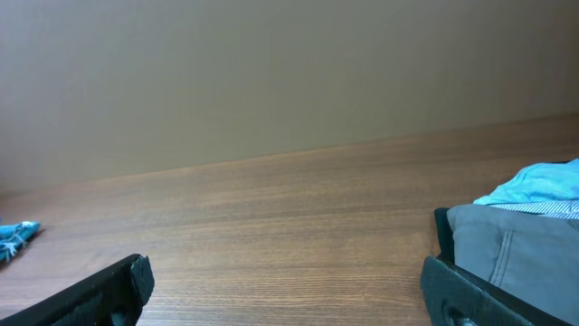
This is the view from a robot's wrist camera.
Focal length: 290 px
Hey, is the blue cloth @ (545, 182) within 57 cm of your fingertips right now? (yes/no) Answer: yes
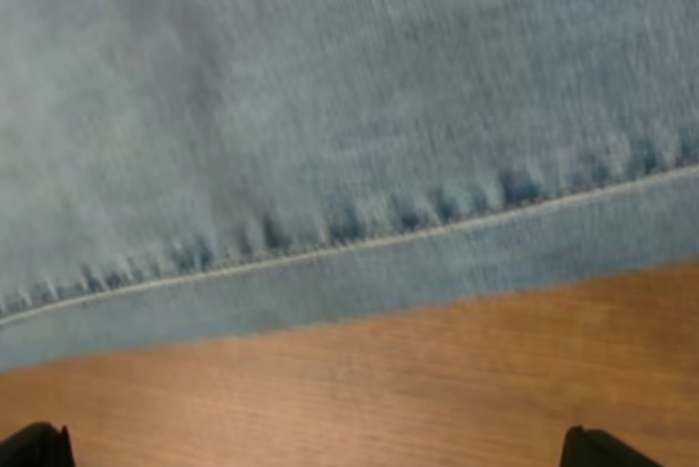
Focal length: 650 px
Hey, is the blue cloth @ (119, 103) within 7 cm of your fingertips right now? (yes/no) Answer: no
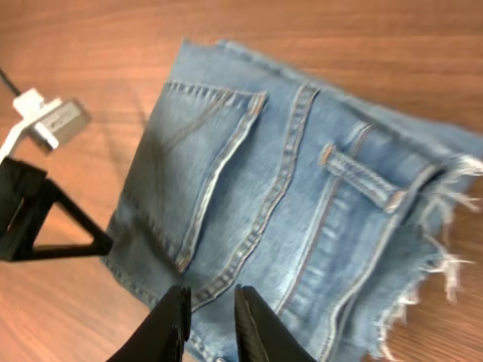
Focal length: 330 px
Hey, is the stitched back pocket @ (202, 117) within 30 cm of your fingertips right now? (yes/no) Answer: yes
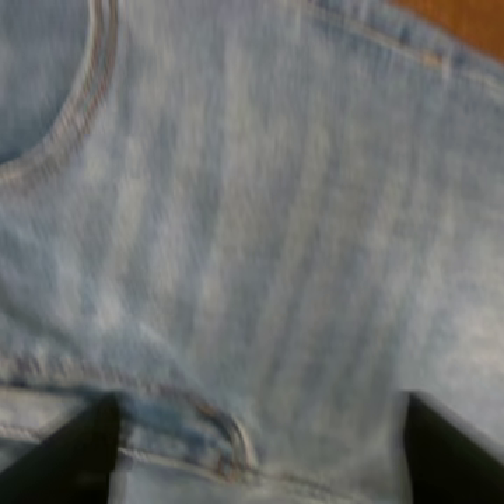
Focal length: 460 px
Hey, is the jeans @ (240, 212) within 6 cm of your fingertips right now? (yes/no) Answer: no
